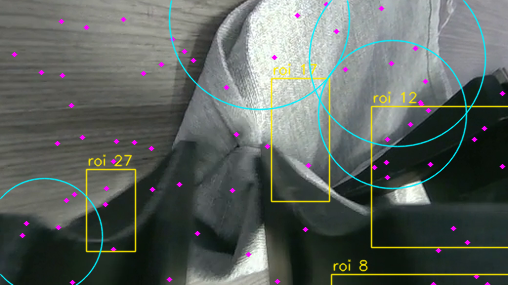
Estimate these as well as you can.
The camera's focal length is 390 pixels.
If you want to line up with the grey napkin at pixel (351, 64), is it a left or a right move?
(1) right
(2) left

1

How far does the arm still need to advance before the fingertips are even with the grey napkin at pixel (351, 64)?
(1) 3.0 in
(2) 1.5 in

1

